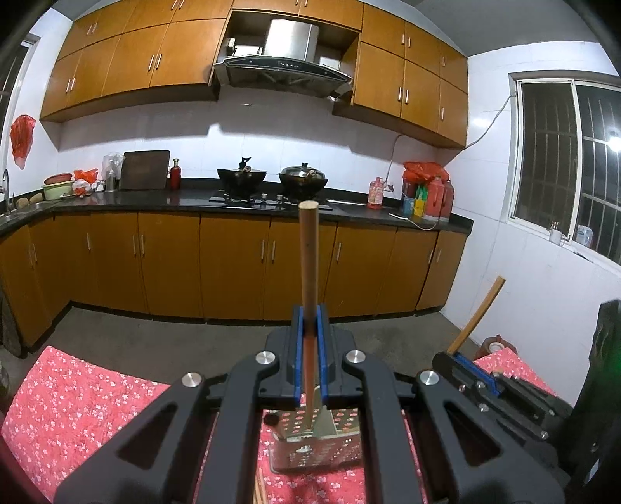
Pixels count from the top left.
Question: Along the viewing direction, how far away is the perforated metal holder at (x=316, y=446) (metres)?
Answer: 0.179 metres or so.

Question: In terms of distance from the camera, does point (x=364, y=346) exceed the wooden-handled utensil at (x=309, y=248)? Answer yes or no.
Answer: Yes

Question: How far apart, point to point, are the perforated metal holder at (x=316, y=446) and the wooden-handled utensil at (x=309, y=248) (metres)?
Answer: roughly 0.213 metres

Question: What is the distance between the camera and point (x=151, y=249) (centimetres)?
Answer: Close to 113.9 centimetres.

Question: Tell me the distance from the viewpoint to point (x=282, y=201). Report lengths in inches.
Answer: About 55.3 inches.

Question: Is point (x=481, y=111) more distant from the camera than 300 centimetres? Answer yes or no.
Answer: No

